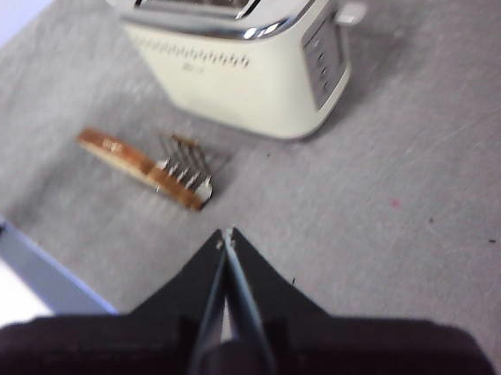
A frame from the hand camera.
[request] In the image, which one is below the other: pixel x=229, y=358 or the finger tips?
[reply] Pixel x=229, y=358
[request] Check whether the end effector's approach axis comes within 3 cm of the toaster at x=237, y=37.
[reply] No
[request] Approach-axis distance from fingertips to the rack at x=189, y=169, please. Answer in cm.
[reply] Approximately 38.5 cm
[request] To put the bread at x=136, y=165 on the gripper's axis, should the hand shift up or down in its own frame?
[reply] Down
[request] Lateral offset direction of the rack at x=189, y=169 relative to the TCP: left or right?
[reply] Left
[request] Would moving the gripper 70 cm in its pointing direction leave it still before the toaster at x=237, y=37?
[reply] No
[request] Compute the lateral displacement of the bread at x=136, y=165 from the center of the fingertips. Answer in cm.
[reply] Left 8.9 cm
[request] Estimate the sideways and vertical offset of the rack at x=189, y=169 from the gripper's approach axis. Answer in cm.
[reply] Left 5.0 cm and down 12.7 cm
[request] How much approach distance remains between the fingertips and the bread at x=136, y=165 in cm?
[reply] Approximately 25.9 cm
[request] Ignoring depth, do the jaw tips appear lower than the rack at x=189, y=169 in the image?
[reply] Yes
